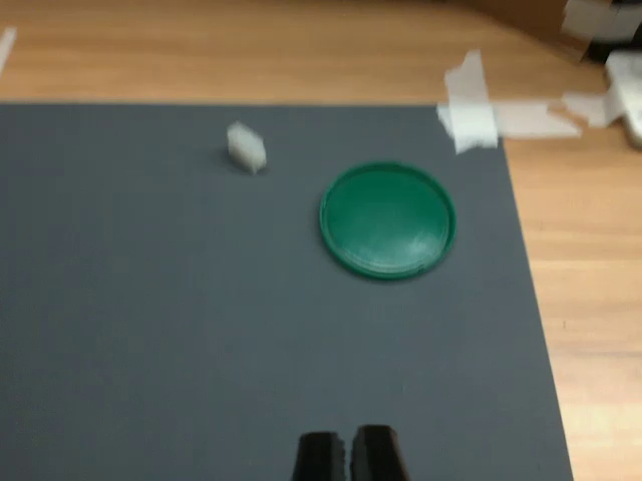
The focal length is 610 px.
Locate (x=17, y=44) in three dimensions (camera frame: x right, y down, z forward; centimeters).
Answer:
(-22.8, -14.8, 46.0)

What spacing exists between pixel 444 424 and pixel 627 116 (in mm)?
256

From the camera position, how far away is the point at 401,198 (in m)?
0.396

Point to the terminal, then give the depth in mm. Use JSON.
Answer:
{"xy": [246, 148], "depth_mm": 397}

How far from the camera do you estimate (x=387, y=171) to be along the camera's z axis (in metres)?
0.407

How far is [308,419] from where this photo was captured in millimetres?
329

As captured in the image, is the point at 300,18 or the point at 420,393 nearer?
the point at 420,393

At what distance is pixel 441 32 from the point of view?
1.580 ft

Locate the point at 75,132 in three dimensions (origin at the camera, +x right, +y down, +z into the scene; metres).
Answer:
(-0.168, -0.074, 0.418)

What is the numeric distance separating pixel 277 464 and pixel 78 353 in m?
0.127

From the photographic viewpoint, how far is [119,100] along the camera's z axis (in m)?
0.436

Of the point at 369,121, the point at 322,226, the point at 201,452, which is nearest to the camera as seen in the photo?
the point at 201,452

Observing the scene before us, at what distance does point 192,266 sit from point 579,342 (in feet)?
0.763

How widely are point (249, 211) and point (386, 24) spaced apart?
0.668ft

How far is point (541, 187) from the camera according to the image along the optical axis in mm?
409

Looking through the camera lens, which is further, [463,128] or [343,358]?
[463,128]

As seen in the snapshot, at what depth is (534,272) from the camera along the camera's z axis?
37.7cm

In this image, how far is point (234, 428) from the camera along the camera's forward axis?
32.6cm
